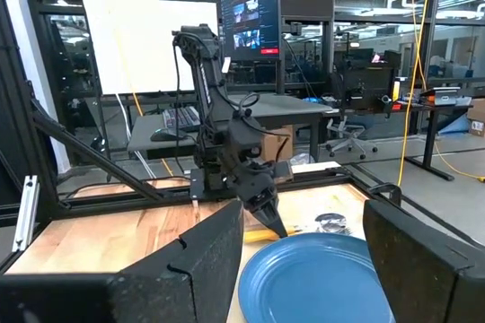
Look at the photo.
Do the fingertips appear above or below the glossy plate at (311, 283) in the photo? above
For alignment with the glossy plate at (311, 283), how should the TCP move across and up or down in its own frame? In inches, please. right by 1.5, then down by 10.8
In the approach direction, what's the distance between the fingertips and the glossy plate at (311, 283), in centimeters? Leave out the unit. 25.4
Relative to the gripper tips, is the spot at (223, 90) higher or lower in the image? higher
